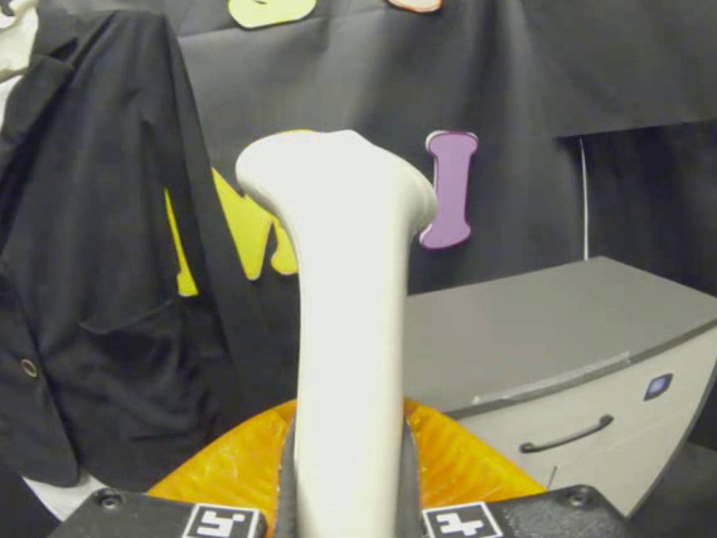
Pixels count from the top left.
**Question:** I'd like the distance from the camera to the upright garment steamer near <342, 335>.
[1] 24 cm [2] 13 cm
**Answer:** 2

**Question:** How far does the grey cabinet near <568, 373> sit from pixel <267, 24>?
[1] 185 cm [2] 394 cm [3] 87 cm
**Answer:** 3

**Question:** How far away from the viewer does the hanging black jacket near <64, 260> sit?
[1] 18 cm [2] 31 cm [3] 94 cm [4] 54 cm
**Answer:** 2

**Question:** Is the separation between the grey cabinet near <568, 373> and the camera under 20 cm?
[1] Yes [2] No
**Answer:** 2

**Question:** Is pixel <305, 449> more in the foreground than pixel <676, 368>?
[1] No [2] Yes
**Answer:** 2

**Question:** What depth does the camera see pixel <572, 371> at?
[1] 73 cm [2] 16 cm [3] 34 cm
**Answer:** 3

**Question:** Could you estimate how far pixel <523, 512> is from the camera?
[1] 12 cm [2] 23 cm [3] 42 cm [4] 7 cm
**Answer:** 4

